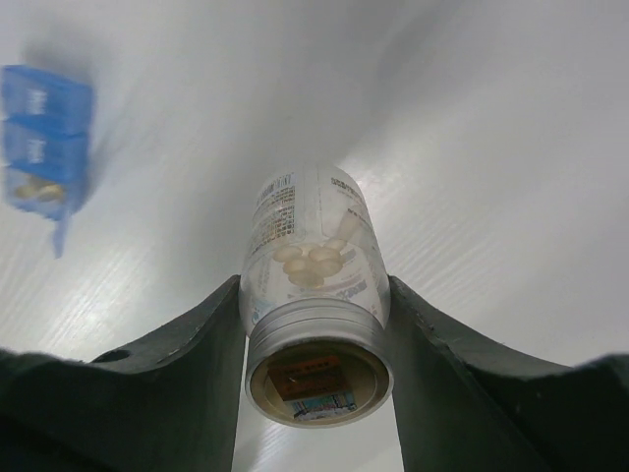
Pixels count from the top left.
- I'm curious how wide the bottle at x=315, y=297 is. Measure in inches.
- 1.8 inches
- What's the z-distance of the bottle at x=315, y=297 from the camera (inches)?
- 4.1 inches
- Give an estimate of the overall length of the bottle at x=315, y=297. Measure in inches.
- 3.8 inches
